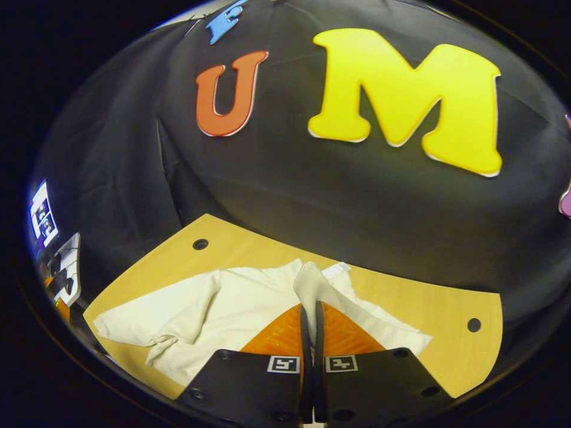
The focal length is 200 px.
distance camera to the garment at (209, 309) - 14.7 inches
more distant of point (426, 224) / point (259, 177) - point (259, 177)
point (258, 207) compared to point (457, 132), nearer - point (457, 132)
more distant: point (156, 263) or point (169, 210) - point (169, 210)
